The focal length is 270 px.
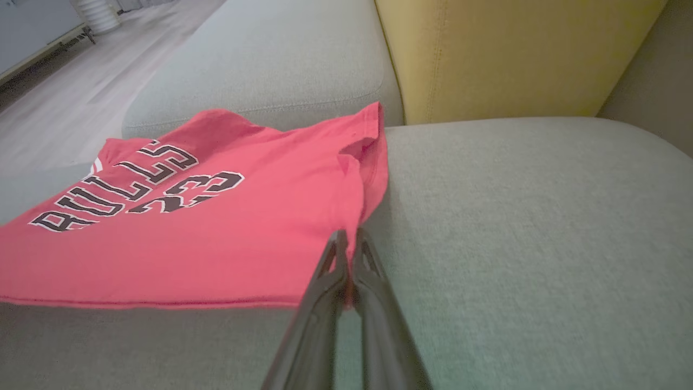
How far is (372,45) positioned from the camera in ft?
1.845

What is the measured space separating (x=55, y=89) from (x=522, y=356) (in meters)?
2.698

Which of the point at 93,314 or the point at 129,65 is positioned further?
the point at 129,65

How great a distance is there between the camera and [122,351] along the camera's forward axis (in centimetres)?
18.4

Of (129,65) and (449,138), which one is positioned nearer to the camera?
(449,138)

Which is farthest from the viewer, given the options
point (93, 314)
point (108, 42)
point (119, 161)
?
point (108, 42)

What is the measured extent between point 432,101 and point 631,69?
0.943ft

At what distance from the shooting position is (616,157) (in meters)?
0.263

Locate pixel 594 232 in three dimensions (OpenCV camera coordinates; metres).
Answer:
(0.195, 0.012, 0.204)

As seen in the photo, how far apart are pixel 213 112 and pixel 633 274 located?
42.8 centimetres

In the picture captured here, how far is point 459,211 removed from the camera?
228mm

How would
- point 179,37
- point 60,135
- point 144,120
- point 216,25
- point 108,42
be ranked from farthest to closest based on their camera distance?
point 108,42, point 179,37, point 60,135, point 216,25, point 144,120

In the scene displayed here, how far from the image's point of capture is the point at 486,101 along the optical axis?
15.52 inches

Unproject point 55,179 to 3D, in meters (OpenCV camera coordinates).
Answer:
(-0.401, -0.052, 0.349)

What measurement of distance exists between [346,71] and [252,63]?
0.614 feet

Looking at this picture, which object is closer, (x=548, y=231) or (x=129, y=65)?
(x=548, y=231)

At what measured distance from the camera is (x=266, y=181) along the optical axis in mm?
257

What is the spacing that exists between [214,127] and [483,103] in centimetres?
37.8

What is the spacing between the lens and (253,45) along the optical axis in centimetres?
56.6

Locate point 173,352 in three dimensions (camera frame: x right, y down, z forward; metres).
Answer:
(-0.119, 0.094, 0.180)

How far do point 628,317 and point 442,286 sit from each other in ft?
0.391

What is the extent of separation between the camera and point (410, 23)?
1.334 ft

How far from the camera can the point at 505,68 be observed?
0.356m
